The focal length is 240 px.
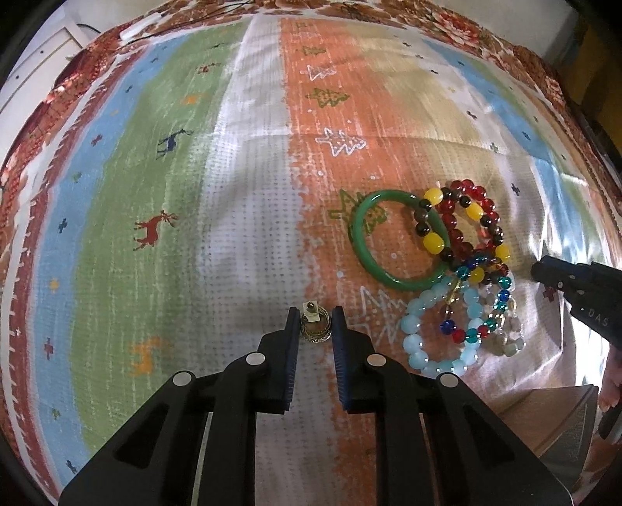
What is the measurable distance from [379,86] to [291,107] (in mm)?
114

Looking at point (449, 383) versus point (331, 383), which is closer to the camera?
point (449, 383)

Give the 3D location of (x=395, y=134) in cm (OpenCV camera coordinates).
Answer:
(7.2, -11.1, 18.7)

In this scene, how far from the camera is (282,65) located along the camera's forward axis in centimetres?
22.0

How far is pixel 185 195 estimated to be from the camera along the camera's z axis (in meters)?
0.145

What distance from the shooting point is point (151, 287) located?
122 millimetres

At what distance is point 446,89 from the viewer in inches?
9.31

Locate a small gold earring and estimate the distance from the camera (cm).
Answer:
(316, 330), 12.4 cm

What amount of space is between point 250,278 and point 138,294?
76 mm

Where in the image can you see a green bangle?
[404,283]

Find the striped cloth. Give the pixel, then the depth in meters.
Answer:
[156, 273], 0.125 meters

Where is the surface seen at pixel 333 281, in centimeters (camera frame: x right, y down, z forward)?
(1.0, 1.4, 13.7)

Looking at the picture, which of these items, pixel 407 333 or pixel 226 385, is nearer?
pixel 226 385

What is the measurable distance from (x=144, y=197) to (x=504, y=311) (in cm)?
27.6

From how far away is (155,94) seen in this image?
19.2 centimetres

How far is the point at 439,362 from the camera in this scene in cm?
12.3

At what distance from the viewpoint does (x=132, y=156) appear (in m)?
0.156

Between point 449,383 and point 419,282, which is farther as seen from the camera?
point 419,282

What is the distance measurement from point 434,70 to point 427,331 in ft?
1.265

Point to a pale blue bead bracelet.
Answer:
(416,343)

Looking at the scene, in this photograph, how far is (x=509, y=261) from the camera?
0.505ft
